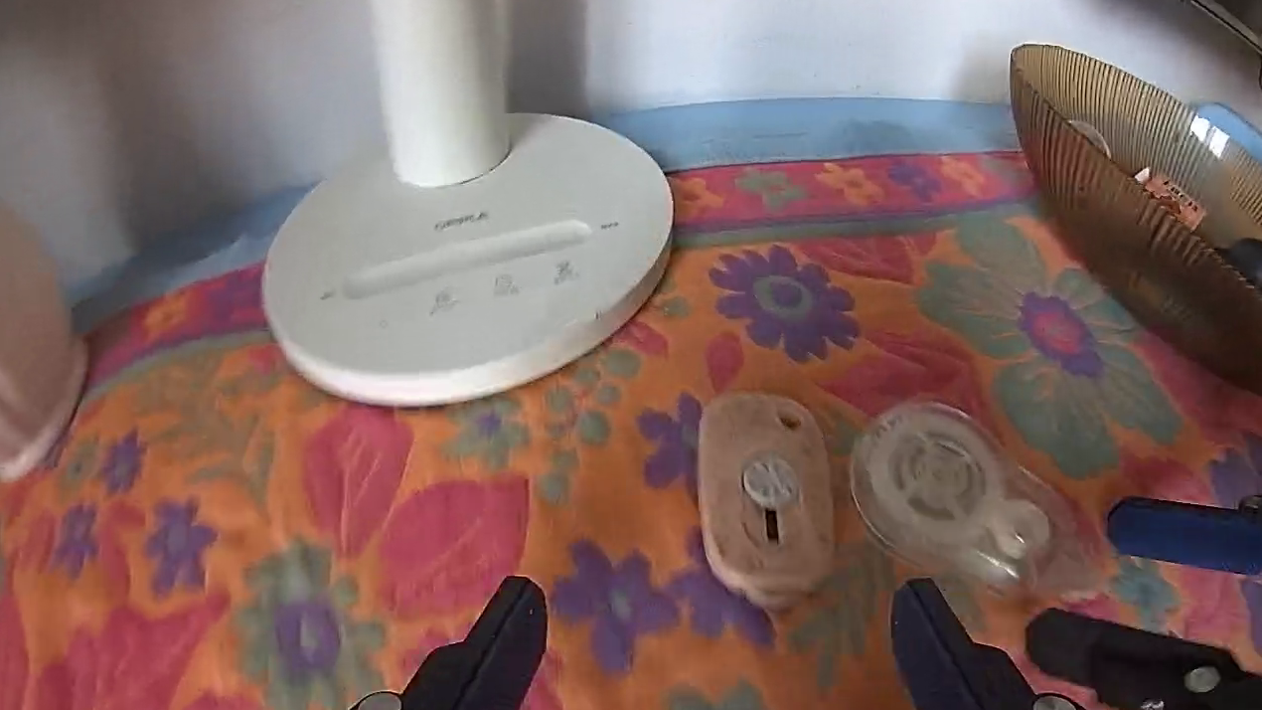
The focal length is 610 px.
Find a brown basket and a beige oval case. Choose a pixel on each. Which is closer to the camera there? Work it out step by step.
Brown basket: pixel (1138, 128), depth ~ 29.8 cm
Beige oval case: pixel (762, 447), depth ~ 15.9 cm
Comparison: 15.9 < 29.8
Closer to the camera: beige oval case
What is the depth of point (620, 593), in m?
0.142
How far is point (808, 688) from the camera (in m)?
0.133
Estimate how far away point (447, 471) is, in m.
0.156
